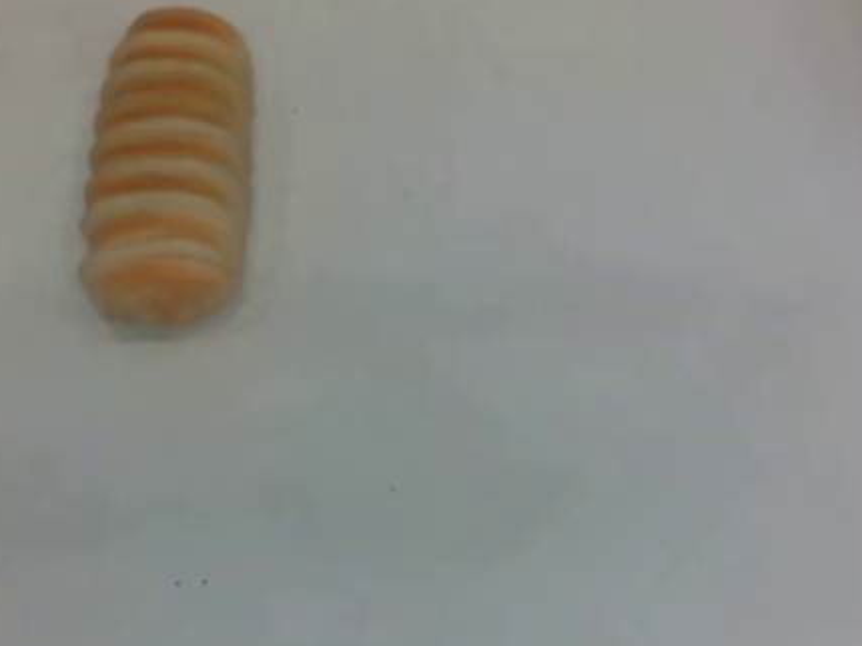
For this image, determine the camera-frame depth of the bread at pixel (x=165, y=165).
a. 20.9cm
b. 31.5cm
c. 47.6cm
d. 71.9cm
c

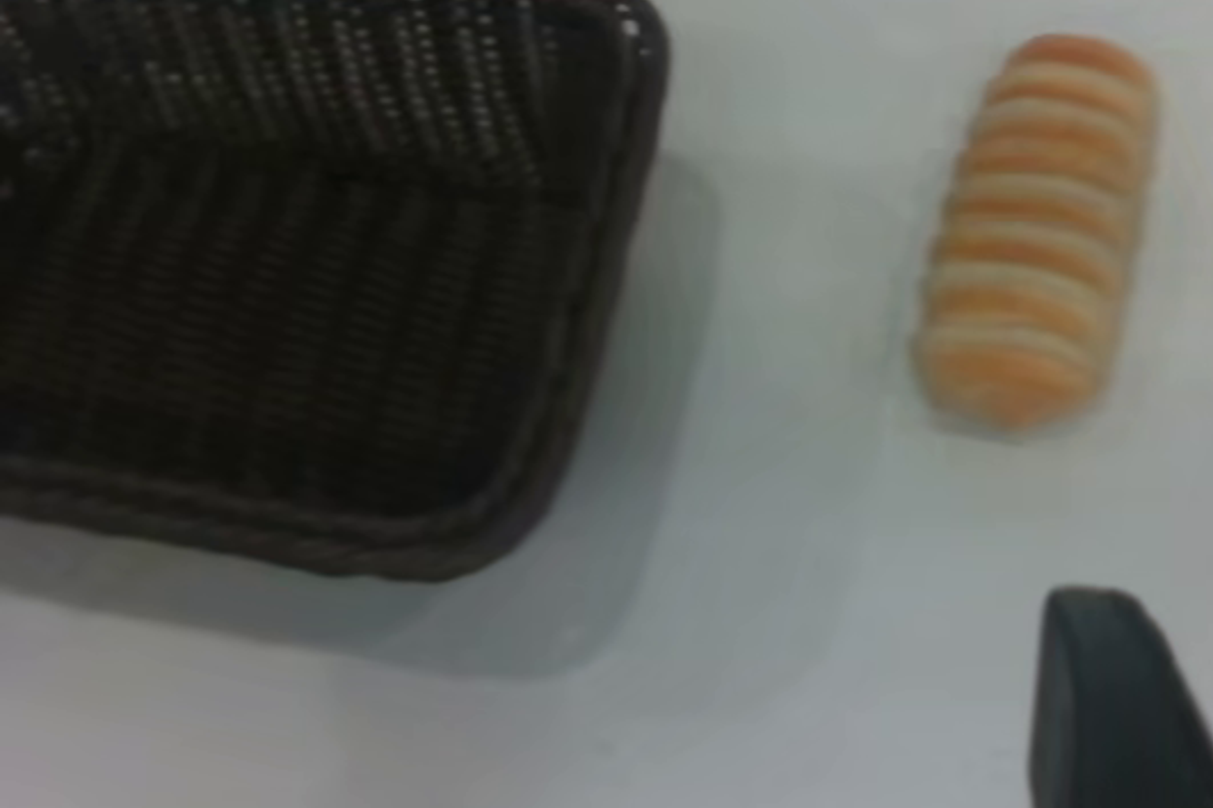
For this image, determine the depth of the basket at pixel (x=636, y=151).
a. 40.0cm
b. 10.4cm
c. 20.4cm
a

